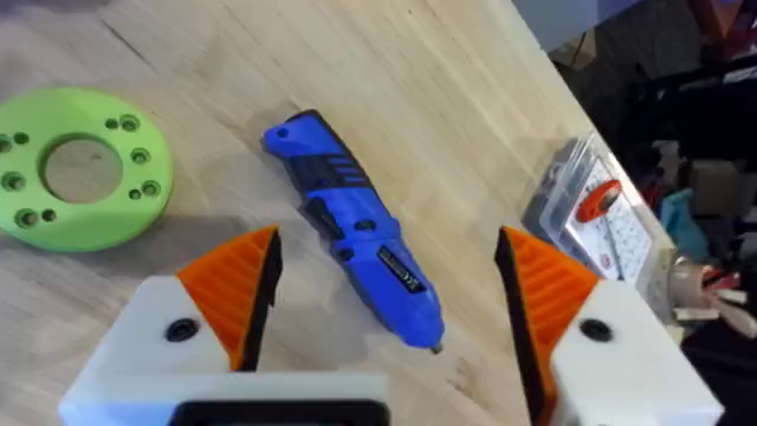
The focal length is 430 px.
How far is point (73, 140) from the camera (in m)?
0.237
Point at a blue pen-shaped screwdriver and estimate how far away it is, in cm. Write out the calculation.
Position in the image: (354, 231)
Edges: (331, 255), (390, 215)
Size in pixels = sqrt((390 - 331)^2 + (255 - 215)^2) = 71 px
Real size: about 5.1 cm
Depth = focal length * real size / size in pixels = 430 * 5.1 / 71 = 30.9 cm
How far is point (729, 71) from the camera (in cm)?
214.8
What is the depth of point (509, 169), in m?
0.450
